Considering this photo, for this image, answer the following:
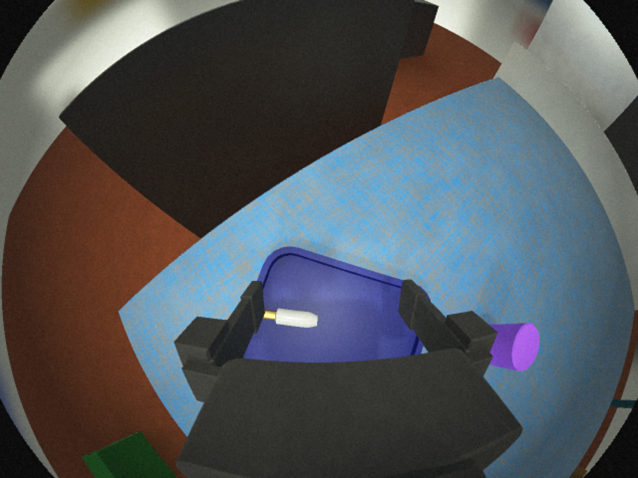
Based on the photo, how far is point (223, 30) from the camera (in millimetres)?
265

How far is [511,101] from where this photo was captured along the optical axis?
1.043 feet

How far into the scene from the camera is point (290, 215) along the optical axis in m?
0.212

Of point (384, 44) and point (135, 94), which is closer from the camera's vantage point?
point (135, 94)

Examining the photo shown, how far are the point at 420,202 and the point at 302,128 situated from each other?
0.596m

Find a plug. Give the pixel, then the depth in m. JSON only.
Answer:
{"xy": [292, 318], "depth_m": 0.166}

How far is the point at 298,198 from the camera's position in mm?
218

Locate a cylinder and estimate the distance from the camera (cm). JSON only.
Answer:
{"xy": [514, 346], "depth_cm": 10.4}

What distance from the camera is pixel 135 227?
965 millimetres

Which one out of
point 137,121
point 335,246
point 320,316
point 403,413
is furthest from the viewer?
point 137,121

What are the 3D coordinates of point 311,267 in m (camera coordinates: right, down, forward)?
(-0.007, 0.025, 0.193)

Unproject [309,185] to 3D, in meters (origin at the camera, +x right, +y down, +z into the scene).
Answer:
(-0.010, -0.055, 0.222)

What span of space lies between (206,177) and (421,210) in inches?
23.28

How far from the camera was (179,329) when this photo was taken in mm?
175

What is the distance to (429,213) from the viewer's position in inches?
8.40

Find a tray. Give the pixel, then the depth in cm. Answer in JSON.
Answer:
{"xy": [339, 307], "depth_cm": 18.2}

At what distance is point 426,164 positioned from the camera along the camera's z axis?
234mm

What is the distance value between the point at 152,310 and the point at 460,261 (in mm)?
326

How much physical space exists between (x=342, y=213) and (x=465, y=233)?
139 millimetres
